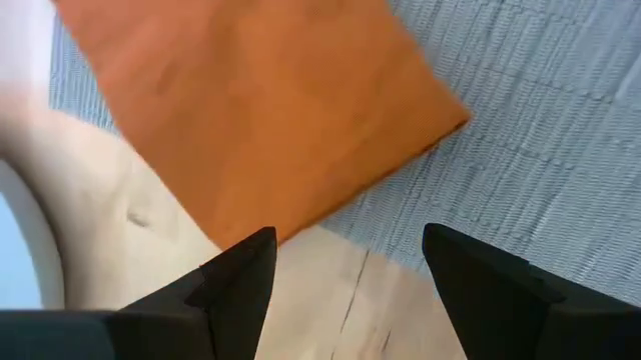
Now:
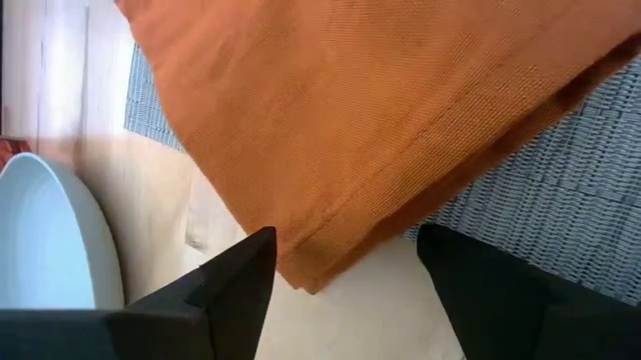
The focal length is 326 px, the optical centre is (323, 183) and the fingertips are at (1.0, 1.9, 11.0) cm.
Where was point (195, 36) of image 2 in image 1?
[137, 47]
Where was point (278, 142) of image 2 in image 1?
[223, 155]
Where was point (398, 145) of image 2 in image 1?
[318, 173]
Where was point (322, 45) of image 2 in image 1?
[260, 82]
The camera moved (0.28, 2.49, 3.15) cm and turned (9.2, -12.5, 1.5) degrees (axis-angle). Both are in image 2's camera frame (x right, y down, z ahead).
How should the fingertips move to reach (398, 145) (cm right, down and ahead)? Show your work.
Match in image 1: (318, 173)
Lens distortion: small
Without the rotation = (318, 173) rotated by (-9.2, 12.5, -1.5) degrees = (391, 225)
Parallax in y = 225 - 145 = 80 px
Pixels from centre = 225 - 183 = 42 px
Depth = (focal length * move down - pixels from centre * move ahead) / parallax = (326 * 2.49 - 42 * 3.15) / 80 = (811.74 - 132.3) / 80 = 679.44 / 80 = 8.5 cm
Right of the camera = (x - centre x) * depth / focal length = (398 - 323) * 8.5 / 326 = 2.0 cm
Down from the camera = (y - centre y) * depth / focal length = (145 - 183) * 8.5 / 326 = -1.0 cm
From the fingertips = (right, down, depth) - fingertips = (2.0, -1.0, 8.5) - (1.0, 1.9, 11.0) = (1.0, -2.9, -2.5) cm
Between the fingers? no
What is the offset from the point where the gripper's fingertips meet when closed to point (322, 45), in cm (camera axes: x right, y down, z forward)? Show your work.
Match in image 1: (260, 82)
Lens distortion: small
Without the rotation = (260, 82) rotated by (-9.2, 12.5, -1.5) degrees = (331, 139)
Parallax in y = 139 - 45 = 94 px
Pixels from centre = 139 - 183 = -44 px
Depth = (focal length * move down - pixels from centre * move ahead) / parallax = (326 * 2.49 - (-44) * 3.15) / 94 = (811.74 - (-138.6)) / 94 = 950.34 / 94 = 10.1 cm
Right of the camera = (x - centre x) * depth / focal length = (322 - 323) * 10.1 / 326 = 0.0 cm
Down from the camera = (y - centre y) * depth / focal length = (45 - 183) * 10.1 / 326 = -4.3 cm
From the fingertips = (right, down, depth) - fingertips = (0.0, -4.3, 10.1) - (1.0, 1.9, 11.0) = (-1.0, -6.2, -0.9) cm
Between the fingers? no
